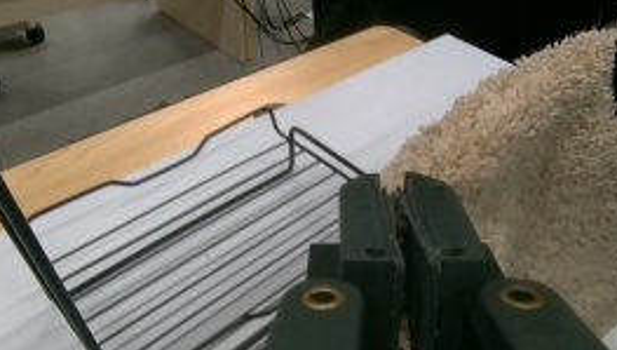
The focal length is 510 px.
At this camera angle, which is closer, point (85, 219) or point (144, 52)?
point (85, 219)

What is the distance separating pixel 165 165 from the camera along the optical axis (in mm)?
430

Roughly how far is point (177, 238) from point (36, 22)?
1839mm

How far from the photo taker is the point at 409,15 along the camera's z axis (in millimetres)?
1571

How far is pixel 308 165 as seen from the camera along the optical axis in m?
0.43

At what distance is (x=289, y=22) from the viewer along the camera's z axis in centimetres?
196.4

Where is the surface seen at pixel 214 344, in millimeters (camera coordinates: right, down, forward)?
(-55, 101, 304)

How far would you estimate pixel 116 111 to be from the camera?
1564mm

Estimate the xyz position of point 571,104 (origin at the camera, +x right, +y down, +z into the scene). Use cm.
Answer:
(7.7, -2.1, 14.4)

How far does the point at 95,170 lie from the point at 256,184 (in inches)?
5.88

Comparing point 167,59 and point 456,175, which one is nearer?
point 456,175

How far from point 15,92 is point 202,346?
160.6 cm

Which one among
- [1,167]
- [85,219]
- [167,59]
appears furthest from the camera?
[167,59]

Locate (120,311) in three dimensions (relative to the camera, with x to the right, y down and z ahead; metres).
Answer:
(-0.117, 0.085, 0.323)

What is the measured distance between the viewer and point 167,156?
1.533ft

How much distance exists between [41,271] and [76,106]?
1.53m

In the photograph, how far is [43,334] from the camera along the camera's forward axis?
0.31 meters

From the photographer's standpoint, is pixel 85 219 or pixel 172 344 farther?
pixel 85 219

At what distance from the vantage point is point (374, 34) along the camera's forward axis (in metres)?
0.66

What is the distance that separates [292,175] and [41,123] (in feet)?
4.37

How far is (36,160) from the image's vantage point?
46.3 cm

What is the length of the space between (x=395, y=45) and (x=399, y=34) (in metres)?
0.04

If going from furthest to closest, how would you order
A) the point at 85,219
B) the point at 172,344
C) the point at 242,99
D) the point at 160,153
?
1. the point at 242,99
2. the point at 160,153
3. the point at 85,219
4. the point at 172,344
